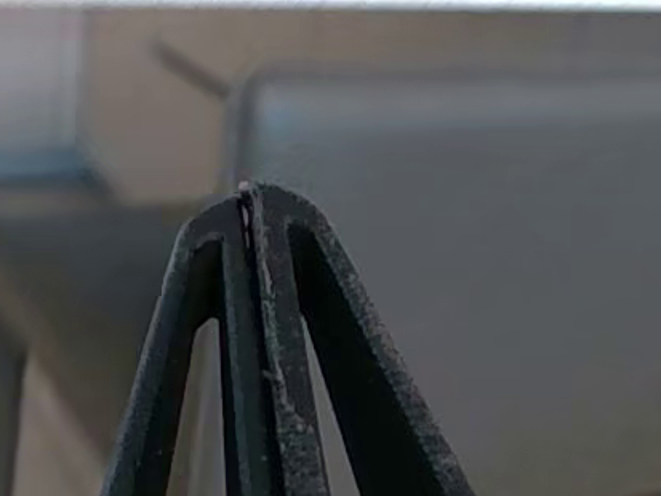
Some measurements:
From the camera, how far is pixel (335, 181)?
436 mm
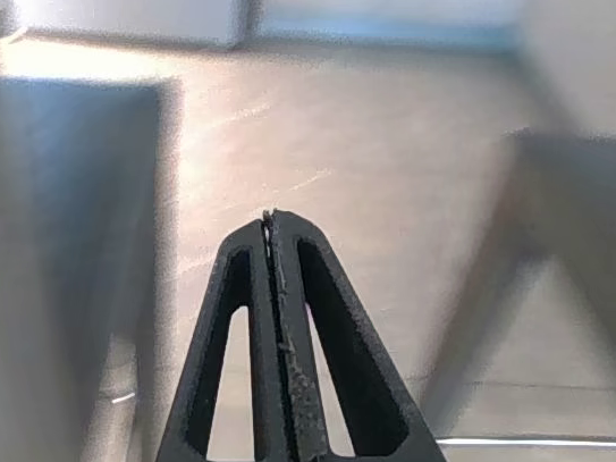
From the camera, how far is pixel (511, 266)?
654 mm
